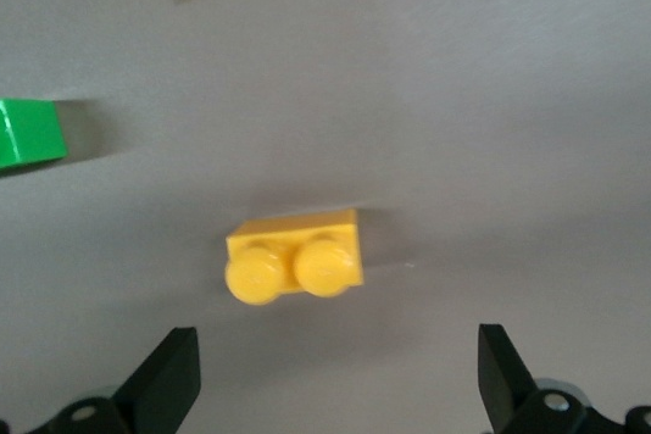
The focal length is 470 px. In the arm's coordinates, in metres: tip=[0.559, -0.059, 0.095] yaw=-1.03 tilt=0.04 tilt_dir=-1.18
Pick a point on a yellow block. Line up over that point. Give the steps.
Yellow block: pixel (298, 256)
Going straight down, the gripper lands at: (344, 281)
Error right in the image ≈ -0.022 m
Error up in the image ≈ 0.010 m
Image right, in the arm's axes = (cos(yaw), sin(yaw)) = (cos(-1.03), sin(-1.03)) = (0.515, -0.857)
Image up, in the arm's axes = (-sin(yaw), cos(yaw)) = (0.857, 0.515)
Move = error right * image right + error up * image up = -0.022 * (0.515, -0.857) + 0.010 * (0.857, 0.515) = (-0.003, 0.024) m
New position = tip + move = (0.559, -0.059) + (-0.003, 0.024) = (0.556, -0.035) m
Distance to move = sqrt((-0.003)^2 + 0.024^2) = 0.024 m
Lined up already (within 0.02 m)? 0.024 >= 0.02, so no
